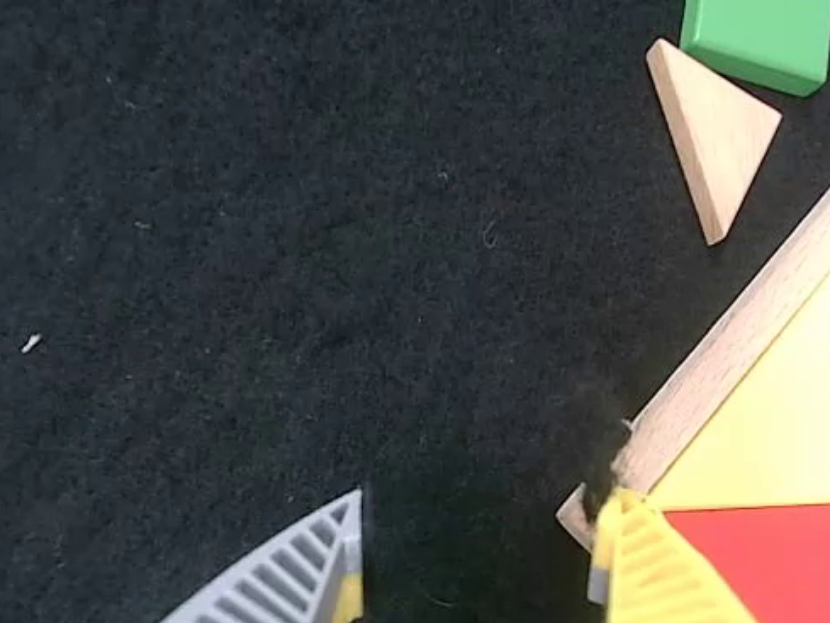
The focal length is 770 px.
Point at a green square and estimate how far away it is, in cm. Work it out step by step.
Location: (773, 43)
Edges: (681, 48), (829, 48)
Span in pixels = 829 − 681 = 148 px
Real span ≈ 3.6 cm
Depth = focal length × real span / span in pixels = 770 × 3.6 / 148 = 18.7 cm
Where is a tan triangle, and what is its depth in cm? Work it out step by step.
Location: (723, 128)
Edges: (674, 145), (776, 111)
Span in pixels = √((776 − 674)² + (145 − 111)²) = 108 px
Real span ≈ 2.6 cm
Depth = focal length × real span / span in pixels = 770 × 2.6 / 108 = 18.5 cm
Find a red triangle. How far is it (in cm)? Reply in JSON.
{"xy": [829, 576], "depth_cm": 16.8}
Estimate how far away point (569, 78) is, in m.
0.180
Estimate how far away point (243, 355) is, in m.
0.158
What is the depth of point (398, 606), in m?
0.156
